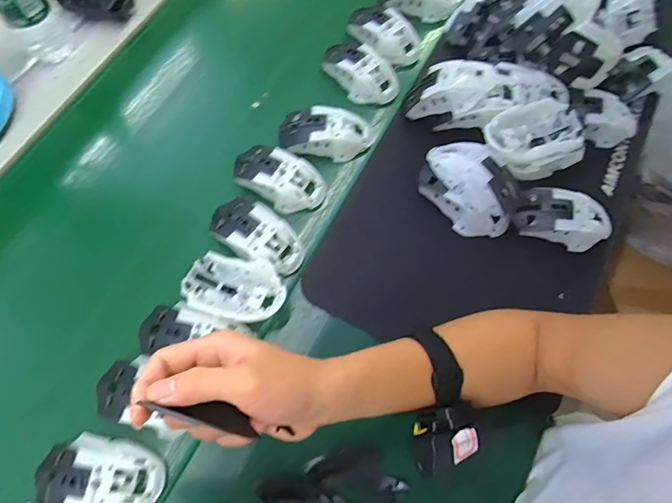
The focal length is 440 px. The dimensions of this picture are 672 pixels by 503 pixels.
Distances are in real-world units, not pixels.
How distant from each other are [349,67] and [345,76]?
0.014m

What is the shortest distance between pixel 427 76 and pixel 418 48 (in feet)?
0.317

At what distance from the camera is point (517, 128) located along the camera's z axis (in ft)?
1.685

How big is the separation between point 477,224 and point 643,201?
1.483 ft

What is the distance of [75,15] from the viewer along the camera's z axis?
2.080 ft

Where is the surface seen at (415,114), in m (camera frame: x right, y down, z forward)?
(0.098, -0.171, 0.553)

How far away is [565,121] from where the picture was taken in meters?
0.522

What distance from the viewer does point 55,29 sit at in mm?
620

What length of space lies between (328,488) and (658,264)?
0.802 m

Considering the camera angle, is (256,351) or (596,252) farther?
(596,252)

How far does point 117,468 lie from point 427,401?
11.48 inches

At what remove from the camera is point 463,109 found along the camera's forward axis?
20.65 inches

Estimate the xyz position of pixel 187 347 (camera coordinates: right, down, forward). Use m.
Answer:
(-0.100, 0.064, 0.297)

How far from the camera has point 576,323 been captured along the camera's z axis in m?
0.375

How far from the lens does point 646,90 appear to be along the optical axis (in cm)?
60.2

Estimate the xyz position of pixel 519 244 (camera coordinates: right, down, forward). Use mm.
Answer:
(214, -8, 517)

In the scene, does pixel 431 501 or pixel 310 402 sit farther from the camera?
pixel 431 501

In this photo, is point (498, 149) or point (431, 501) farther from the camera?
point (498, 149)

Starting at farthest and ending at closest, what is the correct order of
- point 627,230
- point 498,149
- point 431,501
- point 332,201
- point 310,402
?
point 627,230 → point 332,201 → point 498,149 → point 431,501 → point 310,402

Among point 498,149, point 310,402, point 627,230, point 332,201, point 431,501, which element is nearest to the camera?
point 310,402

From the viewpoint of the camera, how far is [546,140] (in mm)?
535

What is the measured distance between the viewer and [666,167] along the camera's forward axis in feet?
2.234

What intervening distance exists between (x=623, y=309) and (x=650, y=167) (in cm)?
25.5
